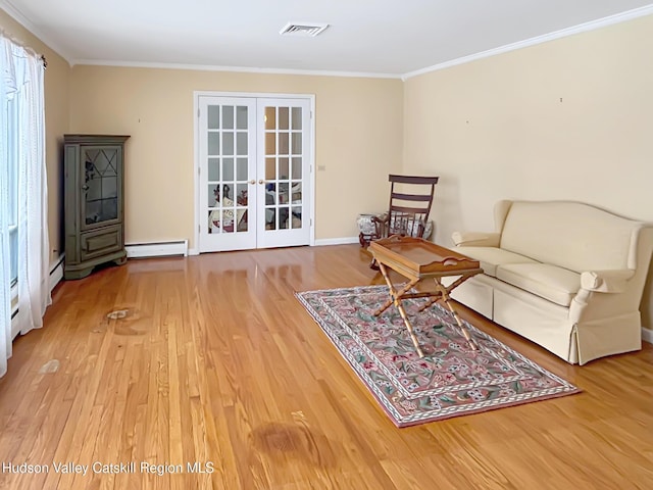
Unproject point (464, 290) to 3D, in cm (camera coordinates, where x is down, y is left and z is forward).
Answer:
(40, -123, 460)

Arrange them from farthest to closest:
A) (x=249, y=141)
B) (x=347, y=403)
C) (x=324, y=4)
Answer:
(x=249, y=141)
(x=324, y=4)
(x=347, y=403)

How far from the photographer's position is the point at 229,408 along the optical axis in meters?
2.88

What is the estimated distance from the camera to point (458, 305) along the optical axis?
15.5 feet

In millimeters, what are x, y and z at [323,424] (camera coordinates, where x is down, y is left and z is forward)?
(940, 13, 2723)

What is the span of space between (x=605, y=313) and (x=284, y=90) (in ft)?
16.0

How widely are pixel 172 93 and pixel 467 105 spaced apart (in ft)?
11.8

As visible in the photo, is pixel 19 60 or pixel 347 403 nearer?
pixel 347 403

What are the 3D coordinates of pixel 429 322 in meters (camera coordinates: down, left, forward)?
(0.62, -0.83, 4.19)

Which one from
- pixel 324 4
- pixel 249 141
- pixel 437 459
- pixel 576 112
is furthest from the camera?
pixel 249 141

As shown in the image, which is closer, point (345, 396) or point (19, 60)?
point (345, 396)

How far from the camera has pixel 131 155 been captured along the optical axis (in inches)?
253

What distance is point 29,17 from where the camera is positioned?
13.6ft

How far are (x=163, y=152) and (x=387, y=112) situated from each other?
3.15 metres

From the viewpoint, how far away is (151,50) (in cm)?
556

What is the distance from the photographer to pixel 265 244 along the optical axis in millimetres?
7199

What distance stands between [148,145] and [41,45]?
6.05ft

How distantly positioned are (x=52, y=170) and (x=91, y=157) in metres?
0.55

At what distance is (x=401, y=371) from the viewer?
332 centimetres

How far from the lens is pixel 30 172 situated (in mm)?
4039

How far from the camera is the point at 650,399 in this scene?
3.01 metres

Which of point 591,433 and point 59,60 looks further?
point 59,60

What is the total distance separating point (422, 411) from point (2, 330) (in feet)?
8.58
